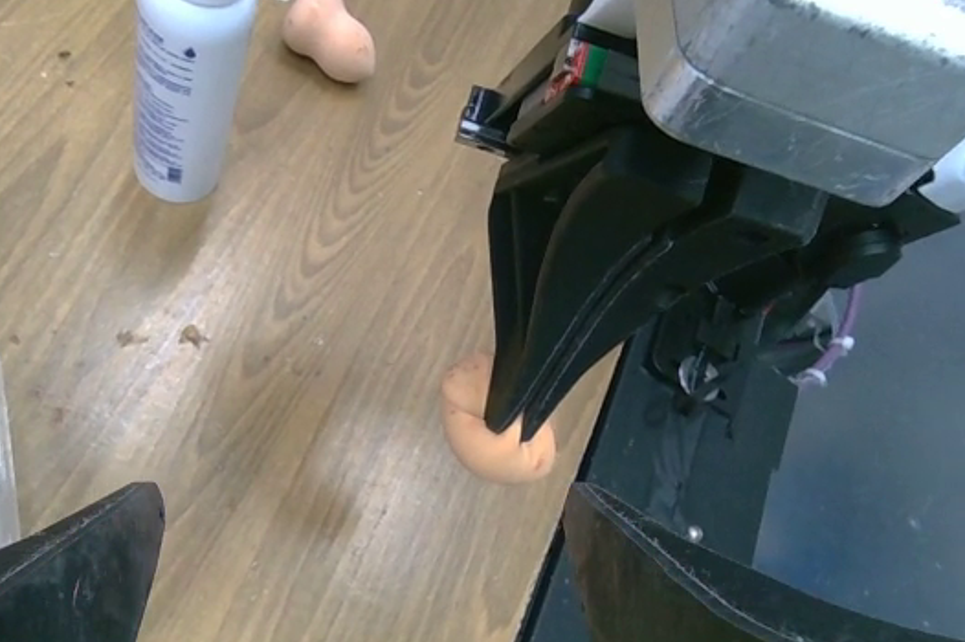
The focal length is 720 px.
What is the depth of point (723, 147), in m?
0.10
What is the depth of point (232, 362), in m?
0.35
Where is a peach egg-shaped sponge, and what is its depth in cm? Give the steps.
Pixel: (503, 459)
Edge pixels: (446, 375), (536, 479)
Size in pixels = sqrt((536 - 446)^2 + (479 - 375)^2) = 138 px
Physical size: about 4.8 cm
Distance from the camera = focal length * physical size / size in pixels = 720 * 4.8 / 138 = 25.0 cm
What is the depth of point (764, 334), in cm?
47.7
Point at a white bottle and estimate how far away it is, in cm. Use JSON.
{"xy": [197, 4], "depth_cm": 24.9}
